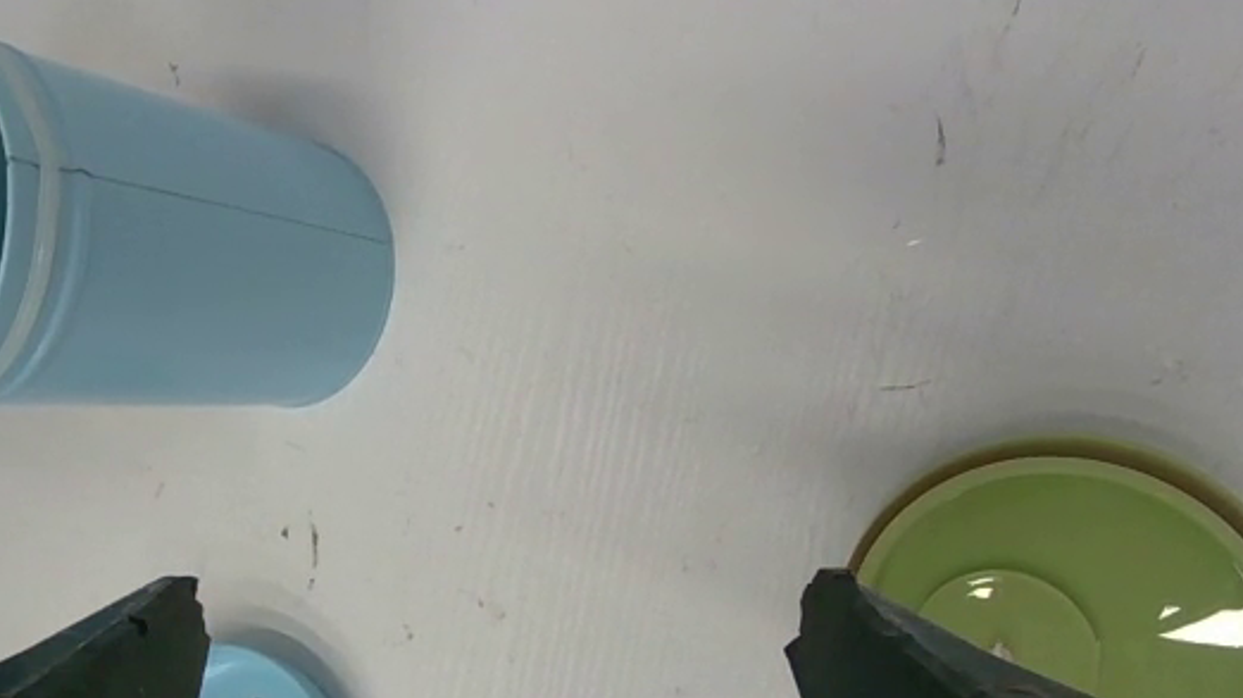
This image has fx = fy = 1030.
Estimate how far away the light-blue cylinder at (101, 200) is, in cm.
29.7
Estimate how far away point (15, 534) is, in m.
0.520
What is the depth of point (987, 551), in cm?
27.4
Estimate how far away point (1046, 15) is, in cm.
26.8
